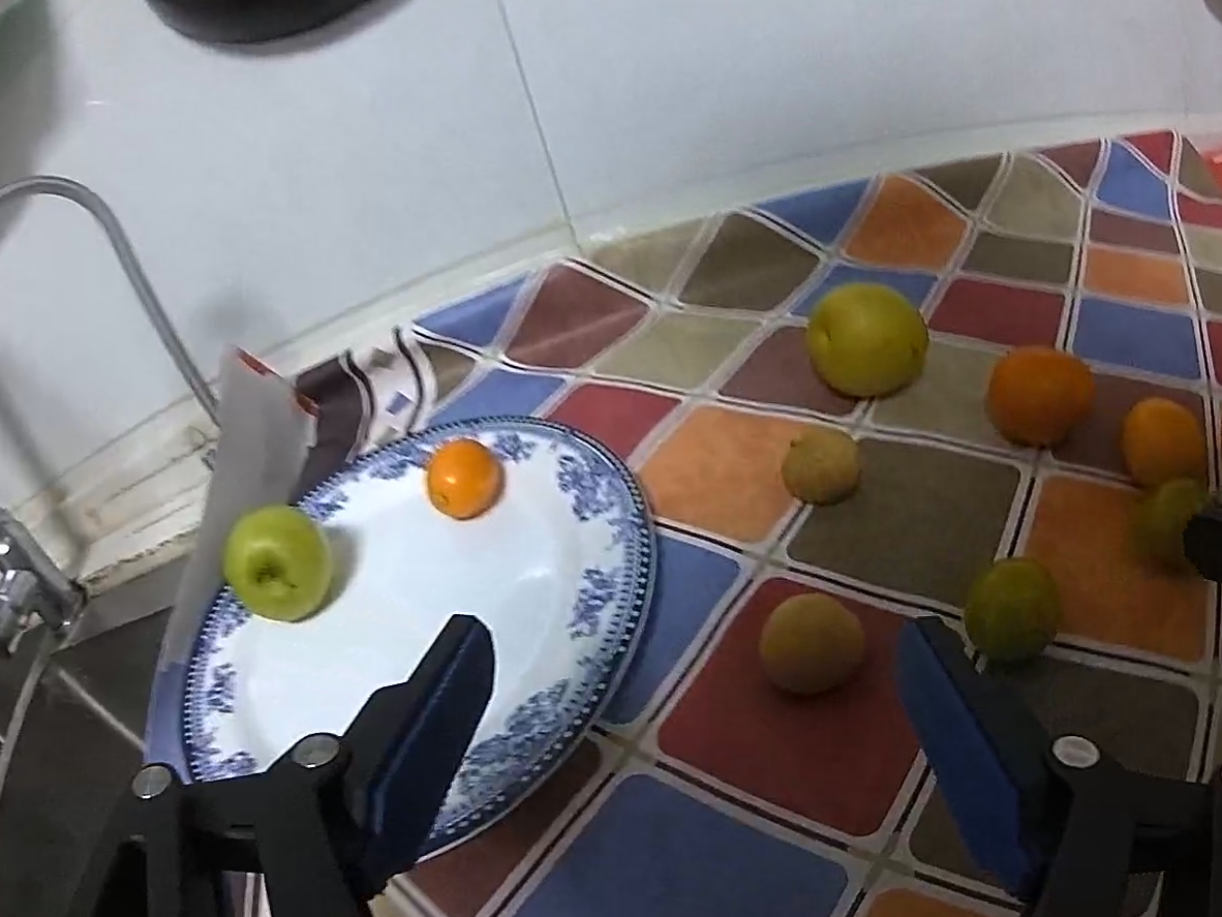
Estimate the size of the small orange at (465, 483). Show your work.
True size: about 3.4 cm
Edges: (465, 438), (465, 520)
Size in the image = 520 - 438 = 82 px
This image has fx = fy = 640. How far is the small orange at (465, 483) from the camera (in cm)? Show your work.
Depth = focal length * true size / size in the image = 640 * 3.4 / 82 = 26.5 cm
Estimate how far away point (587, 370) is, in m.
0.34
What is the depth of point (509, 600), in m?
0.22
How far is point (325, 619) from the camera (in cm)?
23.0
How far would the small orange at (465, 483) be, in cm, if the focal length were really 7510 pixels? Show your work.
Depth = focal length * true size / size in the image = 7510 * 3.4 / 82 = 311.4 cm
